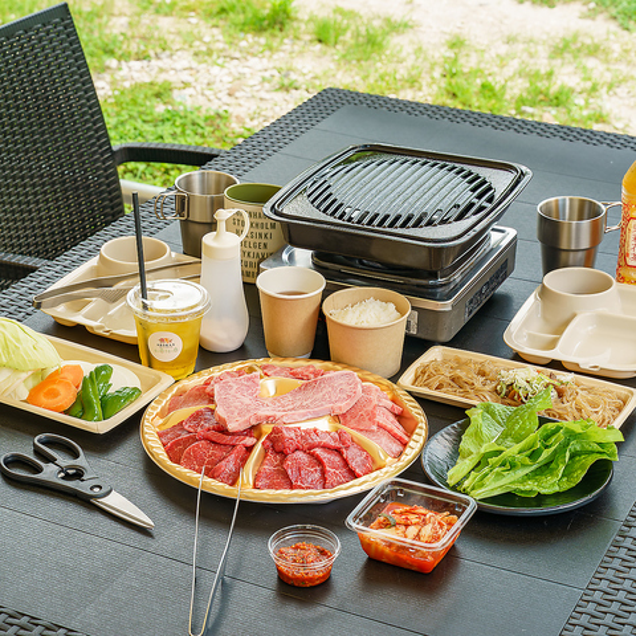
Between the stir-fried noodle dish located at column 520, row 388 and the black grill plate located at column 396, row 206, the distance is 0.29 meters.
The camera sees the red meat platter at a depth of 1.31 meters.
From where the picture was taken, the stir-fried noodle dish located at column 520, row 388 is about 1.42 meters away.
In this image, the depth of the surface at column 35, row 435 is roughly 1.38 meters.
The camera is separated from the surface at column 241, row 353 by 1.57 meters.
From the viewpoint of this photo, the black grill plate located at column 396, row 206 is 1.56 meters away.
